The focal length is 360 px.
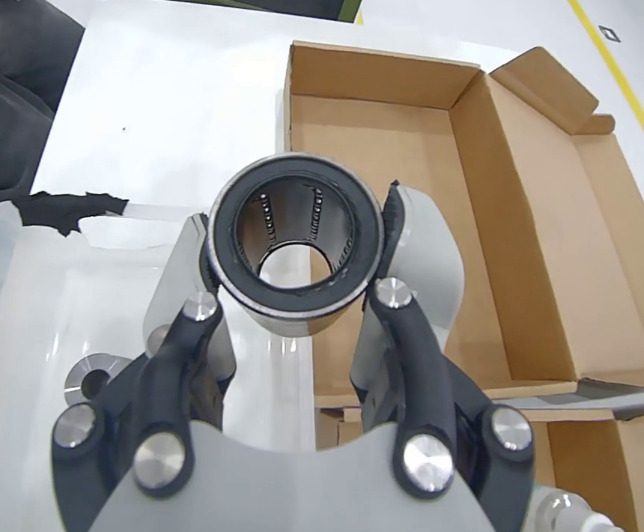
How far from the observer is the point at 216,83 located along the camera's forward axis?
14.51 inches

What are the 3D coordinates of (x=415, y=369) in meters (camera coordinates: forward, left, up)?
(0.077, -0.019, -0.021)

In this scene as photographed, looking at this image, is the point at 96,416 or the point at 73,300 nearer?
the point at 96,416

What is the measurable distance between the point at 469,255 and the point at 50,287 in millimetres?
374

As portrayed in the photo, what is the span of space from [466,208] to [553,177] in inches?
3.80

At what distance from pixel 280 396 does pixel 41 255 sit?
22.3cm

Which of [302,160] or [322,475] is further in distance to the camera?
[302,160]

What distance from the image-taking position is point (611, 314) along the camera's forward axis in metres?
0.350

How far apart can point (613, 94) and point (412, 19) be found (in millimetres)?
1028

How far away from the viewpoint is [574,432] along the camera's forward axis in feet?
0.987

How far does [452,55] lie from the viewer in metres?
0.462

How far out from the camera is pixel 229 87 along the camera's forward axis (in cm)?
37.0

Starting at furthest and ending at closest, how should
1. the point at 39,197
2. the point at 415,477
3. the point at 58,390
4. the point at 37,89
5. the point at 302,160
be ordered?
the point at 37,89, the point at 58,390, the point at 39,197, the point at 302,160, the point at 415,477

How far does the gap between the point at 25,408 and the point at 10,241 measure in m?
0.125

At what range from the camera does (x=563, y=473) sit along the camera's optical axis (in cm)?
30.8

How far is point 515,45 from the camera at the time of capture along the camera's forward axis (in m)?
1.518

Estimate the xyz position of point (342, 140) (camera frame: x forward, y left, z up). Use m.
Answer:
(0.373, -0.020, 0.134)

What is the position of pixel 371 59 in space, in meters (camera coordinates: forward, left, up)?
(0.341, -0.050, 0.210)

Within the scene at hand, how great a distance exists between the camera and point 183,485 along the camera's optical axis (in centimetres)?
5.9

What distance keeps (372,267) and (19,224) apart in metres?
0.235

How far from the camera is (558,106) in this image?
1.369 feet

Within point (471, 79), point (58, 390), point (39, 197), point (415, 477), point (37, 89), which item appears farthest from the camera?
point (37, 89)

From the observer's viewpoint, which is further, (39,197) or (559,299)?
(559,299)
